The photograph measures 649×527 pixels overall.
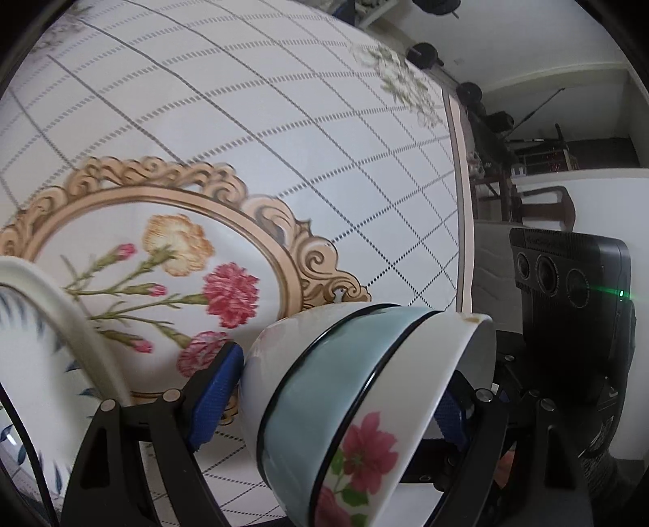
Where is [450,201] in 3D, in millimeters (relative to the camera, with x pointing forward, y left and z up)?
(318, -181, 109)

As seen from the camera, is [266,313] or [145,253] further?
[266,313]

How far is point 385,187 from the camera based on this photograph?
0.245 meters

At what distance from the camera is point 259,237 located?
17.9 cm

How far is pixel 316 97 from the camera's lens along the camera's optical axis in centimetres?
19.6

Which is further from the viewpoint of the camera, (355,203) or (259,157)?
(355,203)

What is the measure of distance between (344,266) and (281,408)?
0.161 metres

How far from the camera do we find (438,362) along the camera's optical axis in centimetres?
6.0

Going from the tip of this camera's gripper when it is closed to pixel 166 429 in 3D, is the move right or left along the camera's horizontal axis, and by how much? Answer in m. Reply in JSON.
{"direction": "left", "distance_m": 0.048}

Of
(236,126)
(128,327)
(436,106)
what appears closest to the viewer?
(128,327)

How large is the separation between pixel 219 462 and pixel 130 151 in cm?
26.3

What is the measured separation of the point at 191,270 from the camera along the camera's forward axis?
0.153 metres

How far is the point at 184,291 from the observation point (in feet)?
0.496

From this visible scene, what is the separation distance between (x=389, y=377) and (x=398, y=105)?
326 mm

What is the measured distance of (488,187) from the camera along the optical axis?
152.9cm

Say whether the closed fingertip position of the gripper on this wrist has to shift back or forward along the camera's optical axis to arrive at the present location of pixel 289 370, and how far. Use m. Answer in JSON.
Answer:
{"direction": "back", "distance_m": 0.051}

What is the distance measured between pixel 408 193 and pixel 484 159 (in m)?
2.316

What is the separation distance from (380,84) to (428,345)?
317 millimetres

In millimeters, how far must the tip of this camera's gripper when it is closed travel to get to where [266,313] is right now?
71

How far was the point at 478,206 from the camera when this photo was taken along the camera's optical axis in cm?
176.7

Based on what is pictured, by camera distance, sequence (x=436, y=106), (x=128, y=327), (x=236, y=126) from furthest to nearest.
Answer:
(x=436, y=106) > (x=236, y=126) > (x=128, y=327)

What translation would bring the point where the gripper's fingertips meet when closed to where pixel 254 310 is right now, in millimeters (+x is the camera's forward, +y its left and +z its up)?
(49, 54, 9)

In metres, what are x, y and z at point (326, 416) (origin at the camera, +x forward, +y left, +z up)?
(0.061, 0.000, -0.039)

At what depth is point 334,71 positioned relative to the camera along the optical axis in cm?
20.5

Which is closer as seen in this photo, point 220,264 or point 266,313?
point 220,264

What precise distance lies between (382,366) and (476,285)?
55.8 centimetres

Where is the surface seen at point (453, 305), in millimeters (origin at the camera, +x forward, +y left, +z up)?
(329, -186, -42)
